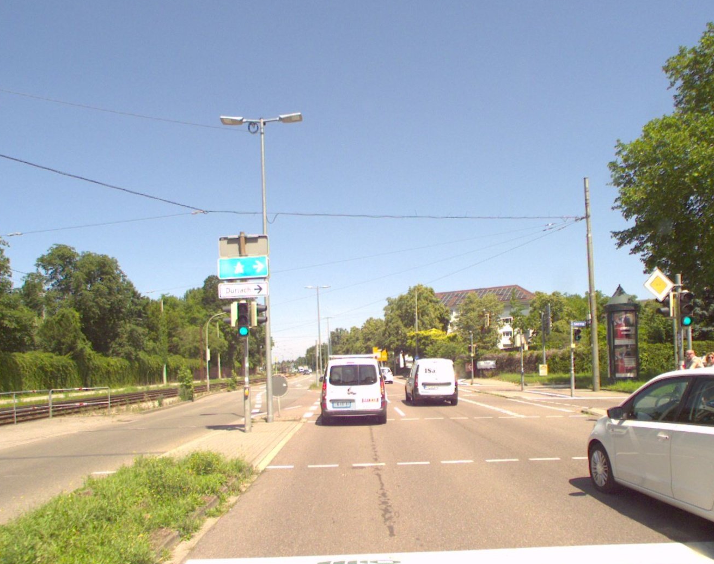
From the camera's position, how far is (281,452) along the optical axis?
30.7ft

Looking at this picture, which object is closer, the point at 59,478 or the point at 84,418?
the point at 59,478

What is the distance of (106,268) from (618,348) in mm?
46894

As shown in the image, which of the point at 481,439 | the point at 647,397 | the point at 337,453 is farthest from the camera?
the point at 481,439

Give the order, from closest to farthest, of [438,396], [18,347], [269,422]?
1. [269,422]
2. [438,396]
3. [18,347]

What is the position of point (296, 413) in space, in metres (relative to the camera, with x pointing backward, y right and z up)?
(-17.27, -2.02, -4.37)

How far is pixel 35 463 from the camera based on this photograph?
8.99 meters

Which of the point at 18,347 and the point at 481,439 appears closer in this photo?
the point at 481,439

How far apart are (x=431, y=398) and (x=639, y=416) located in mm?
13763

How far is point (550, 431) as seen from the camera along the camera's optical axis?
11.3 metres

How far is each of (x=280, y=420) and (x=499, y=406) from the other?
806 cm

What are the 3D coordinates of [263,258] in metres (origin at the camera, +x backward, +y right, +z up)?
(-12.89, -2.26, 0.51)

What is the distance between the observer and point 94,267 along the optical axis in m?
54.8

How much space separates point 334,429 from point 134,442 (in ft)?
14.9

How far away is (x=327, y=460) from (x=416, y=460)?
1.46 metres

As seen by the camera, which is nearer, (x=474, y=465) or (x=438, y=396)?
(x=474, y=465)

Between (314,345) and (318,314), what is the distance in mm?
8193

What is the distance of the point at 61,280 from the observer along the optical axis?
52758mm

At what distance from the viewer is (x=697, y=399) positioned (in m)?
4.48

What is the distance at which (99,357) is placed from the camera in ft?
156

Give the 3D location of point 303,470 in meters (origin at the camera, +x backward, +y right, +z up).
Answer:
(-7.50, -0.79, -2.75)

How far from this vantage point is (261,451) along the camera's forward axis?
30.6ft

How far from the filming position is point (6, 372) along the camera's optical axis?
33412 millimetres
